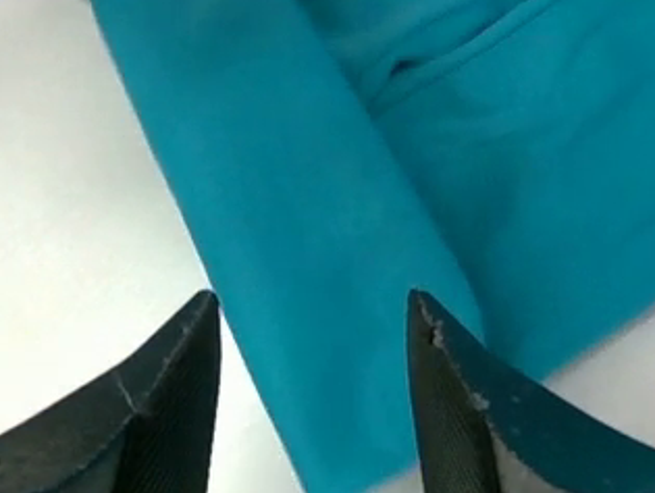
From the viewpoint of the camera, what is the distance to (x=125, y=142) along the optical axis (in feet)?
0.986

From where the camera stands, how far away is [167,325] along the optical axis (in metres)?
0.133

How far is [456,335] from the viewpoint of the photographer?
0.414 ft

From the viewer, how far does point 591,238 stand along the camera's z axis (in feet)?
0.872

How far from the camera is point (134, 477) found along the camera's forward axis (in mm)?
84

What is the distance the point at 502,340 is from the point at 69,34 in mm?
203

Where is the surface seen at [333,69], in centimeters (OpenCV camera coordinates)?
(0.2, -5.9, 26.7)

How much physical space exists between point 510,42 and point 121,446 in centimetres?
23.7

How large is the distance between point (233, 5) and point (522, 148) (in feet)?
0.357

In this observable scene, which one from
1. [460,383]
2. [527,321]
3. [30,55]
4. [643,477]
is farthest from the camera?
[30,55]

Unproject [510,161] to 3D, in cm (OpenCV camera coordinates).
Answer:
(6.2, -2.9, 27.5)

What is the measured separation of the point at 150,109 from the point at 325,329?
0.296ft

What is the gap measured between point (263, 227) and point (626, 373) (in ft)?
0.397

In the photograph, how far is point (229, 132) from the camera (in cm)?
25.6

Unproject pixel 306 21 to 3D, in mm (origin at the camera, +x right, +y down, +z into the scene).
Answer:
(-7, -76, 271)

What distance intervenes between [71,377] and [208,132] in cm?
9.8

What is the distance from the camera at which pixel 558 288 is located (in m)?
0.263

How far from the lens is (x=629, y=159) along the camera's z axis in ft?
0.887

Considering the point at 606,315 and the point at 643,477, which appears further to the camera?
the point at 606,315

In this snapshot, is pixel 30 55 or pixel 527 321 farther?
pixel 30 55

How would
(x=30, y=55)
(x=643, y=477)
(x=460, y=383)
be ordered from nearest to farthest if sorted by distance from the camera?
1. (x=643, y=477)
2. (x=460, y=383)
3. (x=30, y=55)

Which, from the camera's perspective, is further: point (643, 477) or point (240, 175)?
point (240, 175)

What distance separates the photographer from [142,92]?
0.854ft
